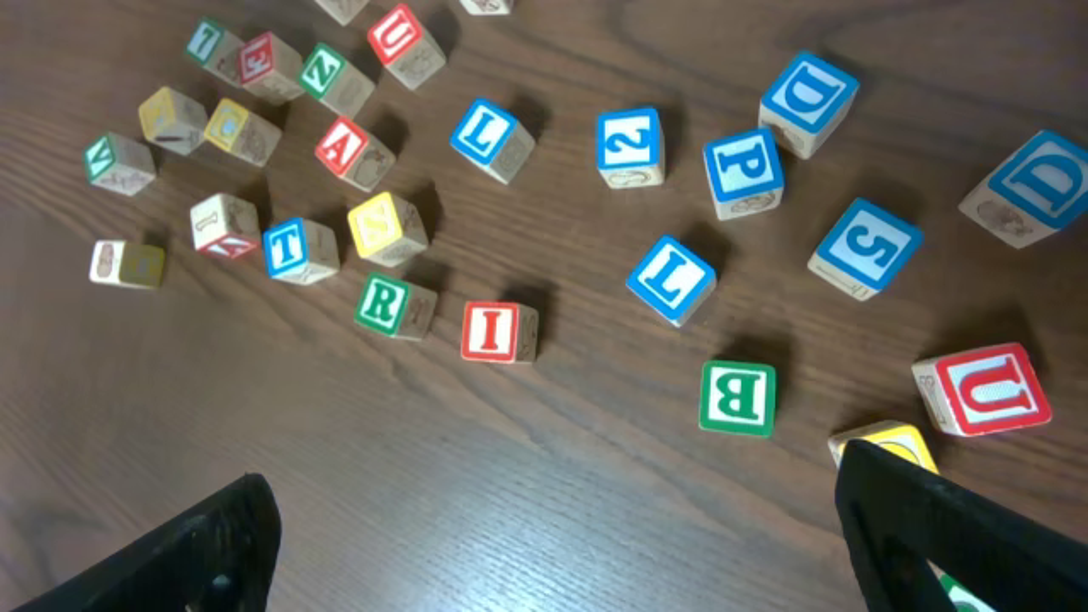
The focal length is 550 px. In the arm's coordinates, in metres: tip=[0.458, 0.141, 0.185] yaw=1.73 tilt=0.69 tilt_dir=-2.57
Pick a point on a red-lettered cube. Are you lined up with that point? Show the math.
Red-lettered cube: at (980, 385)
Where the gripper would land if lowered vertically: (661, 447)
Error right in the picture ≈ 0.125 m
Error up in the picture ≈ 0.029 m
Picture right, in the arm's axes = (cos(yaw), sin(yaw)) = (cos(1.73), sin(1.73)) = (-0.159, 0.987)
Picture up, in the arm's axes = (-sin(yaw), cos(yaw)) = (-0.987, -0.159)
Move = error right × picture right + error up × picture up = 0.125 × (-0.159, 0.987) + 0.029 × (-0.987, -0.159) = (-0.048, 0.119) m
Goal = tip + move = (0.458, 0.141) + (-0.048, 0.119) = (0.410, 0.260) m
Length of the move = √((-0.048)² + 0.119²) = 0.128 m
Lined up (within 0.02 m)? 0.128 ≥ 0.02, so no
